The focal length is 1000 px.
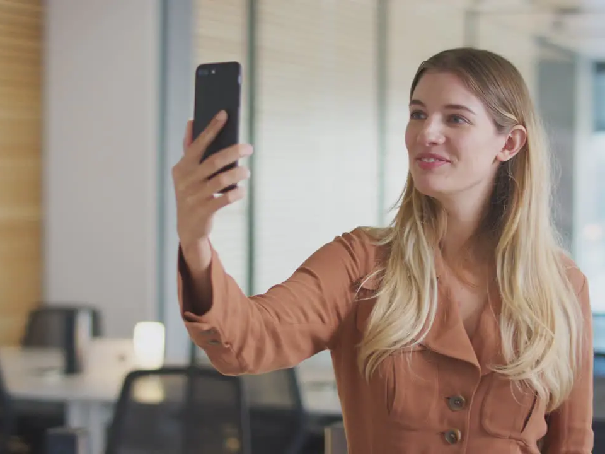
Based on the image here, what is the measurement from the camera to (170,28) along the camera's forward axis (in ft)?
21.2

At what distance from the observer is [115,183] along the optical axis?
21.1 feet

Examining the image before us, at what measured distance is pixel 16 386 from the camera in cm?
453

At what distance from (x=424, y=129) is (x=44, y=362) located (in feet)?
13.0

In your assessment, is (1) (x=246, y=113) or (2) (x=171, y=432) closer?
(2) (x=171, y=432)

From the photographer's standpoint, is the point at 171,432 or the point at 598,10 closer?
the point at 171,432

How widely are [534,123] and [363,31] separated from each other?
189 inches

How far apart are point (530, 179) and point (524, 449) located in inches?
19.9

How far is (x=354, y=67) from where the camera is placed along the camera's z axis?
6613 millimetres

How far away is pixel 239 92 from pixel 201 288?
0.92 ft

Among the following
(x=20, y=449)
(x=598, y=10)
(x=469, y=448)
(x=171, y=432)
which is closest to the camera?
(x=469, y=448)

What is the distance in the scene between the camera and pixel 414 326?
1.67 m

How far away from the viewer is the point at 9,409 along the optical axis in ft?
13.9

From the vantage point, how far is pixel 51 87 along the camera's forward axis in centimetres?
654

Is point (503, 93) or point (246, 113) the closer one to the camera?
point (503, 93)

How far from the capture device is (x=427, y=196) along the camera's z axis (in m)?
1.82

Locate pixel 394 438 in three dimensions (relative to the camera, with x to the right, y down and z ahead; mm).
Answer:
(150, 345, 1620)

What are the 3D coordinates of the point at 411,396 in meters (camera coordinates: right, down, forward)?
(0.18, 0.28, 1.63)

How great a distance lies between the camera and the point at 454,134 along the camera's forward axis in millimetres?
1681

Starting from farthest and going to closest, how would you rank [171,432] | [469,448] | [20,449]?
[20,449], [171,432], [469,448]

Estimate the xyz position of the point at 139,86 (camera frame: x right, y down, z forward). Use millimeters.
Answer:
(-1036, -896, 6346)

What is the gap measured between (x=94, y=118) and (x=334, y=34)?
65.3 inches

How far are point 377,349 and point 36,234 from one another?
17.5ft
